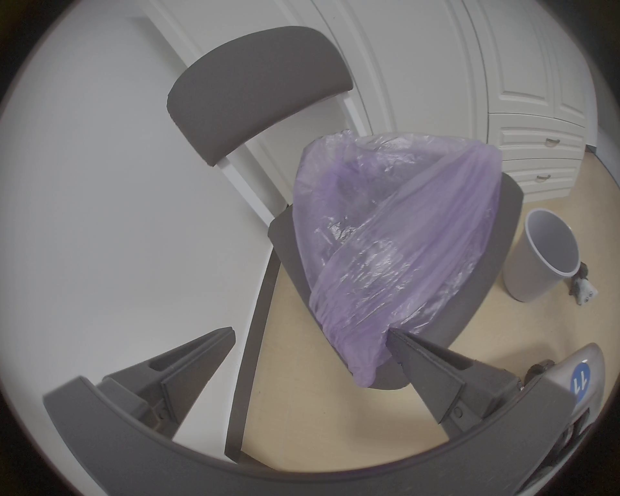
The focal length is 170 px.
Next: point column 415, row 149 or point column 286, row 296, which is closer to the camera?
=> Point column 415, row 149.
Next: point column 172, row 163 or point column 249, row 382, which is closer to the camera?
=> Point column 172, row 163.
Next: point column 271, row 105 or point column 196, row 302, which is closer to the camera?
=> Point column 271, row 105.
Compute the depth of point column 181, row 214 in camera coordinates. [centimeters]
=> 49.2 centimeters.
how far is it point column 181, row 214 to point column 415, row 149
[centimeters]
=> 68.3 centimeters.
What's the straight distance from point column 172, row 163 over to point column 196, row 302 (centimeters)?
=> 50.3 centimeters.
